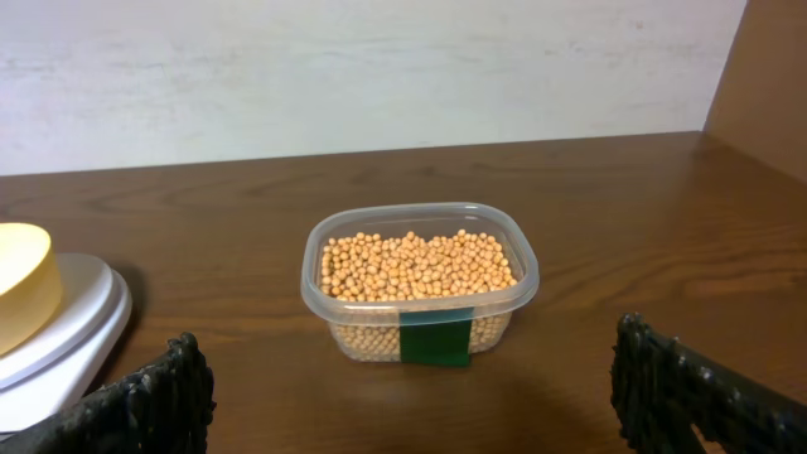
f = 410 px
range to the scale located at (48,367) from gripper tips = 30 centimeters
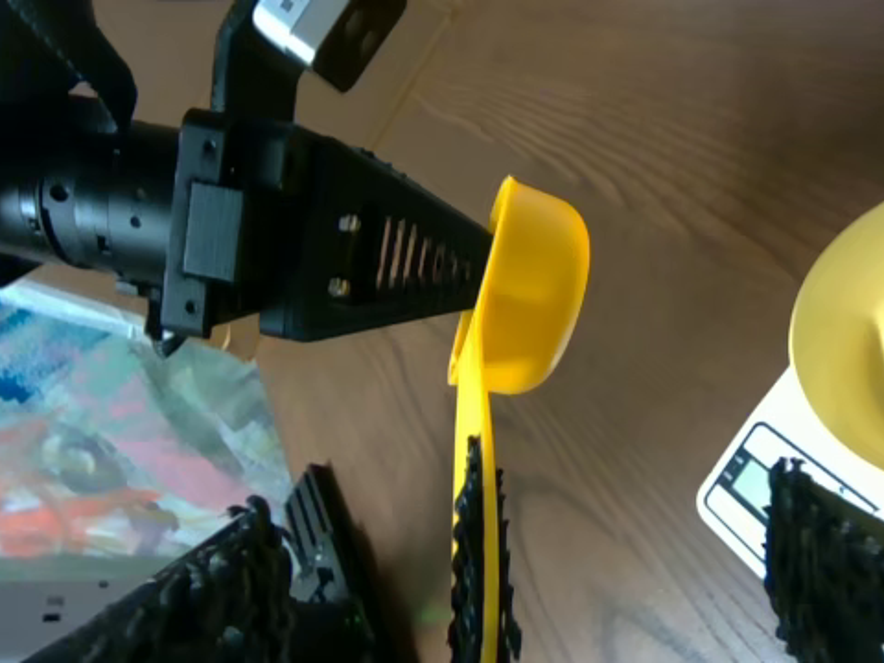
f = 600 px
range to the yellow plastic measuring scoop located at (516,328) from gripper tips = 8 centimeters
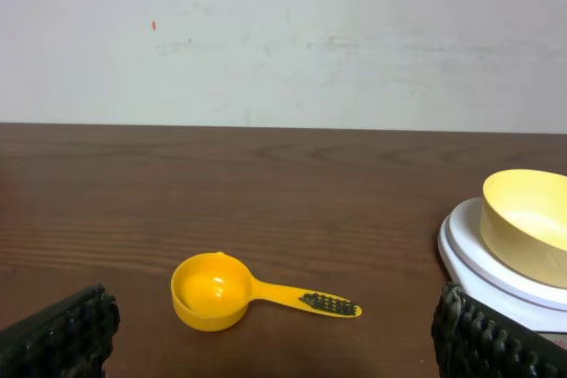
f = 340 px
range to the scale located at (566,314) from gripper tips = 28 centimeters
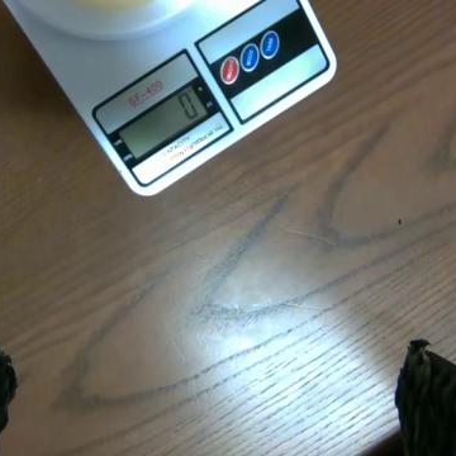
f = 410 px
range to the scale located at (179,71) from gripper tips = 19 centimeters
